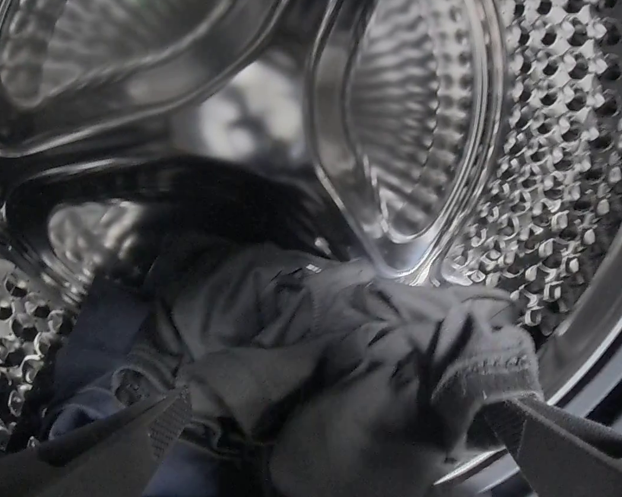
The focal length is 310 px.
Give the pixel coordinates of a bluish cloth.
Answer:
(99,340)

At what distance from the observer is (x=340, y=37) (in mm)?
198

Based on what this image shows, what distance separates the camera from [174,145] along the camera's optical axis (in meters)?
0.202

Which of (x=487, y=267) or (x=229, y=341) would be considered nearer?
(x=229, y=341)

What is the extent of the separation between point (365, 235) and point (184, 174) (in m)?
0.178

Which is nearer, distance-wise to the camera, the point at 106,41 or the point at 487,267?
the point at 106,41

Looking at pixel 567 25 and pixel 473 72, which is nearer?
pixel 567 25

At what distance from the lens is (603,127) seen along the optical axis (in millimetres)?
165

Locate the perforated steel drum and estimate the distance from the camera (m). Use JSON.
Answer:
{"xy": [569, 56], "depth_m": 0.169}

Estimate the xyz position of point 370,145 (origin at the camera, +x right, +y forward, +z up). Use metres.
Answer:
(0.054, 0.274, 0.095)

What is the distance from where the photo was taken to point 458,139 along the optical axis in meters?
0.323

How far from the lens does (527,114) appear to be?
0.236m

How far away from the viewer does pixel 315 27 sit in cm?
18.6

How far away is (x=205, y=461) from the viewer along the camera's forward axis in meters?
0.127

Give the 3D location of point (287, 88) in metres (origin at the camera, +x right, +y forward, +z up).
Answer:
(-0.017, 0.200, 0.112)

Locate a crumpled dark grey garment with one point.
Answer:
[355, 340]

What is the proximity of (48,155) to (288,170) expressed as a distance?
197 millimetres

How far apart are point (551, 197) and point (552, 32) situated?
0.469ft

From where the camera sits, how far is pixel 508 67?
0.779ft

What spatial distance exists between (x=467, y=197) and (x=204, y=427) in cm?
33.6
